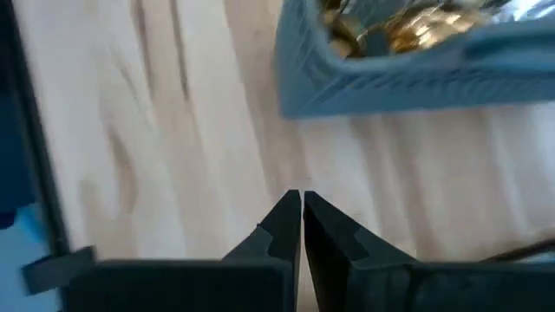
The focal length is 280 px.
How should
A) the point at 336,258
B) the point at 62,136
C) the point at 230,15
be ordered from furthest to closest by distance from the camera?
the point at 230,15
the point at 62,136
the point at 336,258

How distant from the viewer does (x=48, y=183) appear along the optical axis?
0.769ft

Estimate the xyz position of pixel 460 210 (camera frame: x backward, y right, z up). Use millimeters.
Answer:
(-293, 192, -58)

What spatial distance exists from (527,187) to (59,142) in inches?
18.18

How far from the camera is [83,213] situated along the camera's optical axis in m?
0.24

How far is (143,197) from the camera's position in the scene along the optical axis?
245mm

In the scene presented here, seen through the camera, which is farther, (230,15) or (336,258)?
(230,15)

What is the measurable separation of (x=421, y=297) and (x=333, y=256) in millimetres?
33

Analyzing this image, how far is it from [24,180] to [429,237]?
0.38m

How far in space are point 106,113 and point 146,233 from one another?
11.0 cm

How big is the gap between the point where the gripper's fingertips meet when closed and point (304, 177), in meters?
0.16

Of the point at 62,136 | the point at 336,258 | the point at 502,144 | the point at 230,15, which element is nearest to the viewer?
the point at 336,258

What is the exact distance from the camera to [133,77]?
25.0 centimetres

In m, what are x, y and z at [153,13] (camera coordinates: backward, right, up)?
(-0.258, -0.114, 0.130)

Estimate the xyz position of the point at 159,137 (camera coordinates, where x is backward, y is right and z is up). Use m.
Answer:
(-0.250, -0.104, 0.016)

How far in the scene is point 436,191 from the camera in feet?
0.95

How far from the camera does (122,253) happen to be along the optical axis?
0.24 m

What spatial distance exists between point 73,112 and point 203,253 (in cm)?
16.6

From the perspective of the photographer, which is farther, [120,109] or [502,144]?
[502,144]

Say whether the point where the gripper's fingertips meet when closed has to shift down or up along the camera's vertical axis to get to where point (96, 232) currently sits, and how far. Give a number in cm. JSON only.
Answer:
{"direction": "down", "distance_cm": 4.8}

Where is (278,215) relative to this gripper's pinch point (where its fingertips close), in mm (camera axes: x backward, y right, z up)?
(28, -10, 1)

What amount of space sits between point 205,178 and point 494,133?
307 mm

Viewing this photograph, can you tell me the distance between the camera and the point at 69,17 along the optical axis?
9.92 inches

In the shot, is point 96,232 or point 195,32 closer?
point 96,232

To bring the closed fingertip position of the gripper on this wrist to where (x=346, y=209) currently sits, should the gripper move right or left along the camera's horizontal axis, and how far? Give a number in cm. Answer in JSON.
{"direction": "right", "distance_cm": 5.7}

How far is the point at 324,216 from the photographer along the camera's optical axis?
82 mm

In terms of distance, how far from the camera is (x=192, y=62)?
0.26 metres
